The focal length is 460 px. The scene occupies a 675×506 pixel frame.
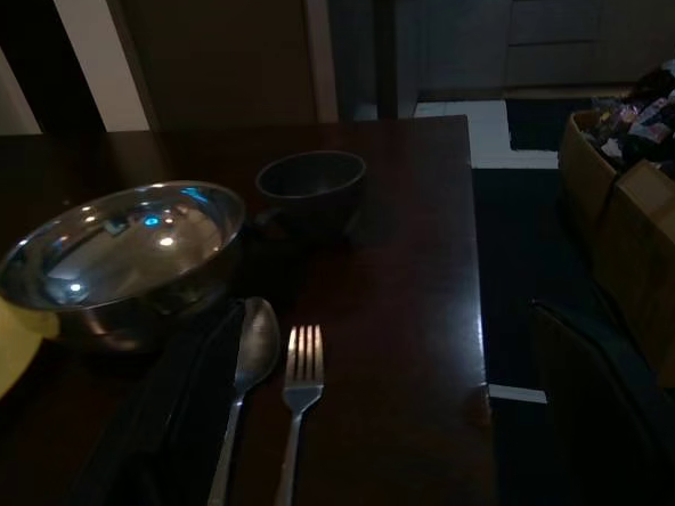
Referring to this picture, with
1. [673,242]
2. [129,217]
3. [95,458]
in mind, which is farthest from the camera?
[673,242]

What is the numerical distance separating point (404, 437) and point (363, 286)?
0.133 meters

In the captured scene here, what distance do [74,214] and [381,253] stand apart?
24.4 cm

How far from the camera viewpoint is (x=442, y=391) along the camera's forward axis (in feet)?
0.858

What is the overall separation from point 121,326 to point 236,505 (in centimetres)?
11.8

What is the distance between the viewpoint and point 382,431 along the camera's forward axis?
0.244 metres

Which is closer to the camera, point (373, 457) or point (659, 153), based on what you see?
point (373, 457)

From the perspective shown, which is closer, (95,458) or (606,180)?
(95,458)

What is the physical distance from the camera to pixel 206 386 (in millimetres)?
81

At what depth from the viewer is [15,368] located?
29.0 centimetres

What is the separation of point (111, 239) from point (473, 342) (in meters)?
0.276

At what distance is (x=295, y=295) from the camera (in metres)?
0.347

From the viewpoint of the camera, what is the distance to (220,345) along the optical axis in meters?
0.089

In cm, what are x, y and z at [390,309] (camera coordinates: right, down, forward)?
(3.8, 4.0, 32.6)

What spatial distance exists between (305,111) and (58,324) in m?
0.896

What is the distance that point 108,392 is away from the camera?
0.283 m

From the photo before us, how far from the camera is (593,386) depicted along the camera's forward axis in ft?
0.258

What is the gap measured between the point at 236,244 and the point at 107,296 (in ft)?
0.344

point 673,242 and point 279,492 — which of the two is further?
point 673,242

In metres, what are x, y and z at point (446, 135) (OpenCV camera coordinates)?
(0.141, -0.153, 0.597)

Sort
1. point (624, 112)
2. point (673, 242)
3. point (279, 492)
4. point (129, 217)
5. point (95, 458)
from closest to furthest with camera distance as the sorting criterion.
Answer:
point (95, 458) → point (279, 492) → point (129, 217) → point (673, 242) → point (624, 112)

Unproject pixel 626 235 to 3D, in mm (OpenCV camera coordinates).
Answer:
(657, -40, 1043)

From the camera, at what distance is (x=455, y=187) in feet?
1.547
